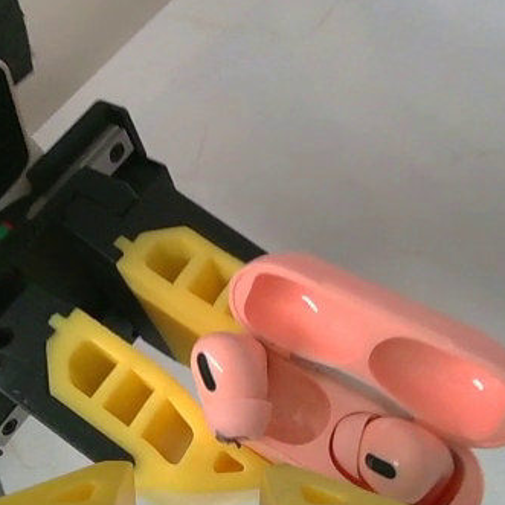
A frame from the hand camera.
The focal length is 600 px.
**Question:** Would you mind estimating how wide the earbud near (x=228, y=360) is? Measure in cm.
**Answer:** 1.4 centimeters

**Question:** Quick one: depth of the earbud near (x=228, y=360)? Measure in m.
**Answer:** 0.117 meters

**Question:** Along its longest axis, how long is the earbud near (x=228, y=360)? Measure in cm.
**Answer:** 2.0 centimeters

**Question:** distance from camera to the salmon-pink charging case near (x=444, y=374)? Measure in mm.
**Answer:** 108 millimeters

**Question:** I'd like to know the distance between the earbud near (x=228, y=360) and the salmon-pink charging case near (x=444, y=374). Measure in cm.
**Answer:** 4.0 centimeters

